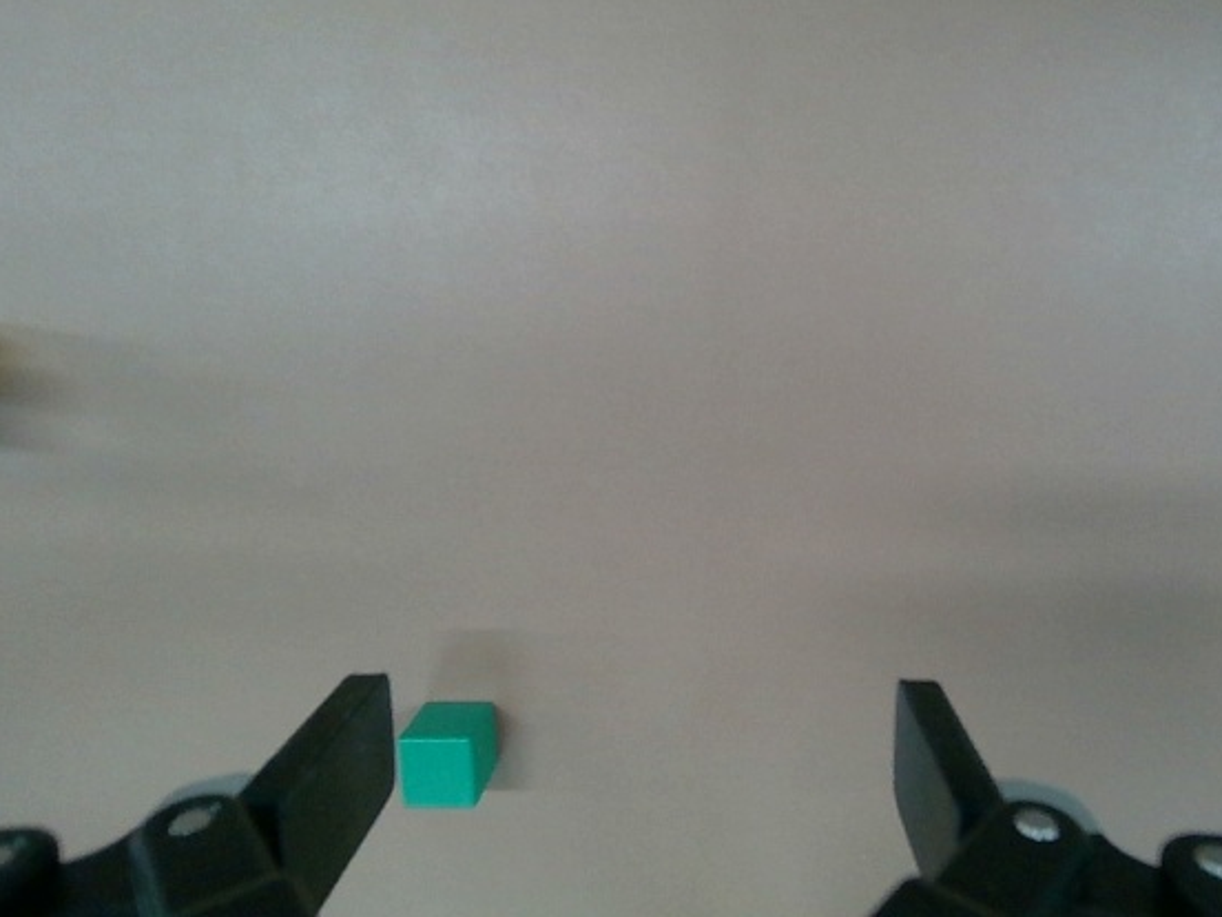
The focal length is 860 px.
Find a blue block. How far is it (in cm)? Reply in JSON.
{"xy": [450, 738], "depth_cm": 55.2}
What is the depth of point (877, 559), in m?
0.569
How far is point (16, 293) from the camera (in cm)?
57.4
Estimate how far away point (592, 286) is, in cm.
55.5
